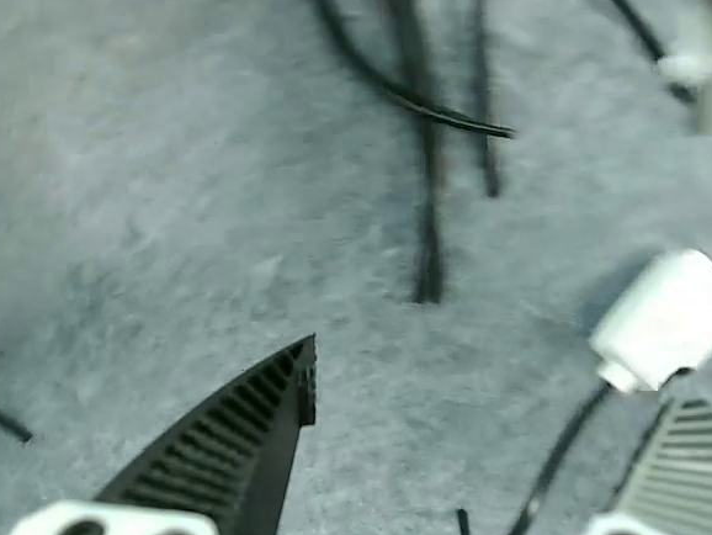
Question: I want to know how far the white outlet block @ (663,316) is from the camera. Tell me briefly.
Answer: About 7.9 in from the camera.

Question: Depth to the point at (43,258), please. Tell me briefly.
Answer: Close to 9.8 in.

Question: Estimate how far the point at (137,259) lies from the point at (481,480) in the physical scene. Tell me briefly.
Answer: approx 6.9 in

